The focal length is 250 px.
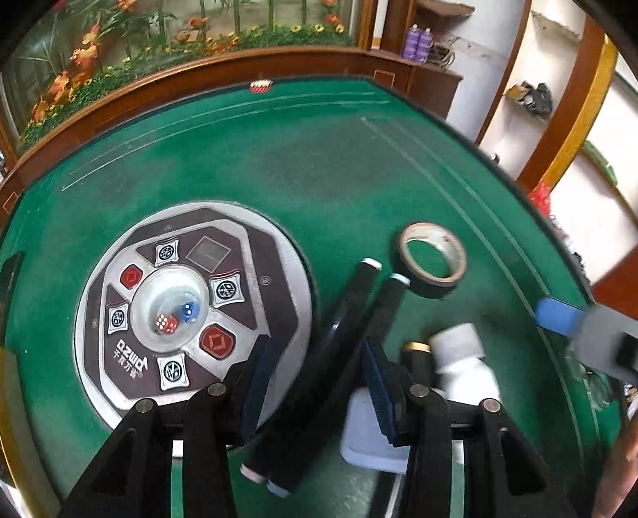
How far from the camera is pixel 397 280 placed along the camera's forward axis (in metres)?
0.152

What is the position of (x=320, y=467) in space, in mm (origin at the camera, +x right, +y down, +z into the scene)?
(1, 109, 99)

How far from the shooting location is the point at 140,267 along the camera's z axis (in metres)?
0.158

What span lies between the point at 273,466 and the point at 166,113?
48.7cm

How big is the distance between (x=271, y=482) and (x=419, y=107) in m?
0.505

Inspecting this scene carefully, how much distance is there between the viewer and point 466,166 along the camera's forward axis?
27.6 centimetres

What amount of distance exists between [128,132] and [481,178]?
54.4 centimetres

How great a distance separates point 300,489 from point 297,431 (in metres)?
0.039

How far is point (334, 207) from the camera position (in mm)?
204

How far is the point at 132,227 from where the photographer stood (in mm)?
180

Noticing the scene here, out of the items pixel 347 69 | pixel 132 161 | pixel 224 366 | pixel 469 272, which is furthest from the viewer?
pixel 347 69

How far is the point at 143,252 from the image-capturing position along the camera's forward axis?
0.165 m

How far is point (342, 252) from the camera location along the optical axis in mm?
178

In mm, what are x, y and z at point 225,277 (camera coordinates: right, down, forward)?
(-62, 12, 159)

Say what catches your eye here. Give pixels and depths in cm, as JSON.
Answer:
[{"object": "round control panel", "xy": [189, 309], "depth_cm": 14.4}, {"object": "green table", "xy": [321, 166], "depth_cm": 23.6}]

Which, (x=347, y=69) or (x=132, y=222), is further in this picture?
(x=347, y=69)

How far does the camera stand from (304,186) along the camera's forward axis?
0.216m

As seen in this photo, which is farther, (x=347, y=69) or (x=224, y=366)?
(x=347, y=69)
